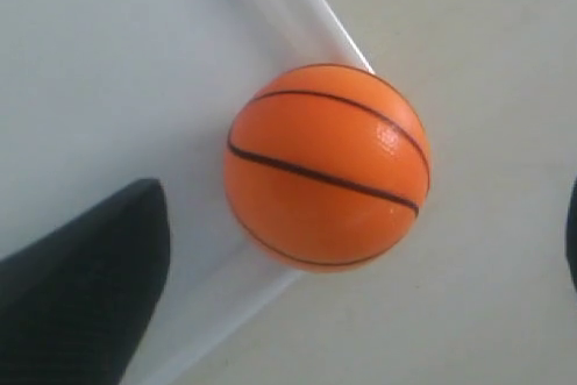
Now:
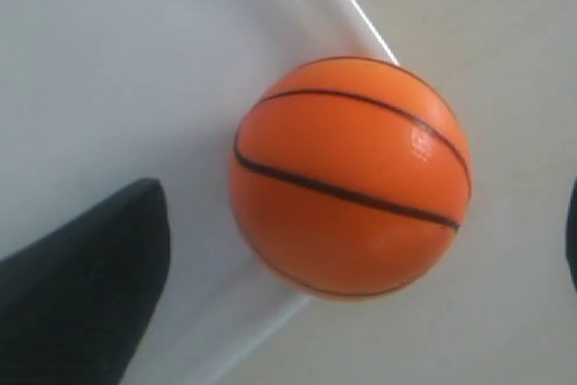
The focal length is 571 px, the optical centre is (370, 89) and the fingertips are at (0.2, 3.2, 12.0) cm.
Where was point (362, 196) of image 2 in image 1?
[339, 180]
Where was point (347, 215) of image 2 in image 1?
[326, 196]
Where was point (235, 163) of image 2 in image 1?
[229, 154]
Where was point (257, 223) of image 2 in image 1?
[249, 203]
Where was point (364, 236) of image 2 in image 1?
[341, 214]
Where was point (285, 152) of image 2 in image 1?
[273, 143]
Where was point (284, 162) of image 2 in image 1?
[272, 151]
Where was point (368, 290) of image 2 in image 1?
[344, 261]
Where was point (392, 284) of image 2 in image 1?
[365, 255]
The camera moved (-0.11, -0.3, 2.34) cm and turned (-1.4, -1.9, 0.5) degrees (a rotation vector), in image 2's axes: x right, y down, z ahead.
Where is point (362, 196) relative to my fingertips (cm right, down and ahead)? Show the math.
Same point in image 1: (339, 180)
Lens distortion: small
Corrected for the turn = (339, 180) rotated by (1.4, 1.9, -0.5) degrees = (359, 166)
Parallax in y = 166 - 196 = -30 px
Pixels from centre = 166 - 89 = 77 px
Depth = (focal length · move down - pixels from centre · move ahead) / parallax = (571 · (-0.3) - 77 · 2.34) / (-30) = (-171.3 - 180.18) / (-30) = -351.48 / (-30) = 11.7 cm
Right of the camera = (x - centre x) · depth / focal length = (362 - 370) · 11.7 / 571 = -0.2 cm
Down from the camera = (y - centre y) · depth / focal length = (196 - 89) · 11.7 / 571 = 2.2 cm
Offset = (right, down, depth) - fingertips = (-0.2, 2.2, 11.7) - (0.2, 3.2, 12.0) = (-0.4, -1.0, -0.3) cm
Would the fingertips close on that exact spot? maybe
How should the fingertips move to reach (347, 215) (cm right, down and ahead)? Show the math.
Same point in image 1: (326, 196)
Lens distortion: small
Corrected for the turn = (326, 196) rotated by (1.4, 1.9, -0.5) degrees = (346, 182)
Parallax in y = 182 - 215 = -33 px
Pixels from centre = 182 - 89 = 93 px
Depth = (focal length · move down - pixels from centre · move ahead) / parallax = (571 · (-0.3) - 93 · 2.34) / (-33) = (-171.3 - 217.62) / (-33) = -388.92 / (-33) = 11.8 cm
Right of the camera = (x - centre x) · depth / focal length = (347 - 370) · 11.8 / 571 = -0.5 cm
Down from the camera = (y - centre y) · depth / focal length = (215 - 89) · 11.8 / 571 = 2.6 cm
Offset = (right, down, depth) - fingertips = (-0.5, 2.6, 11.8) - (0.2, 3.2, 12.0) = (-0.7, -0.6, -0.2) cm
Would the fingertips close on that exact spot? yes
